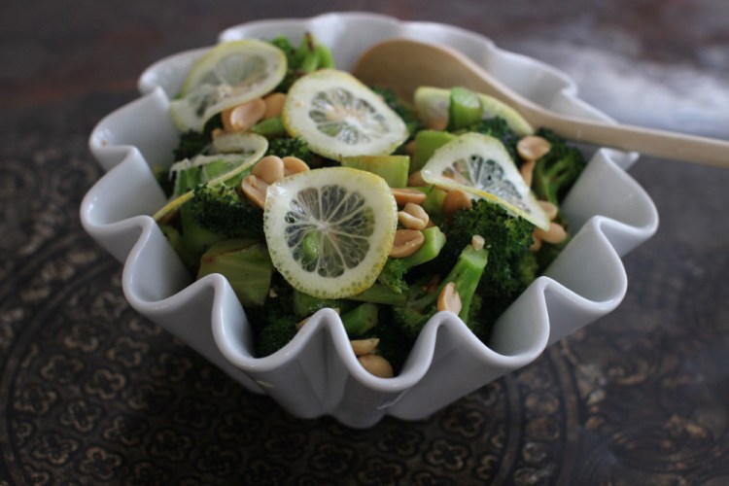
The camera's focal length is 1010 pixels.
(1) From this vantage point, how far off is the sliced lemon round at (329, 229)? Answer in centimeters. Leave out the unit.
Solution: 36.7
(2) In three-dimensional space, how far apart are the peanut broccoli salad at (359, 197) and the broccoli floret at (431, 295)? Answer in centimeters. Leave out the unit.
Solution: 4.7
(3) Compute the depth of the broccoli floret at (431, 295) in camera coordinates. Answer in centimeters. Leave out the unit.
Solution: 38.0
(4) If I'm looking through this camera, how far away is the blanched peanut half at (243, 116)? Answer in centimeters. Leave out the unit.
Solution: 42.0
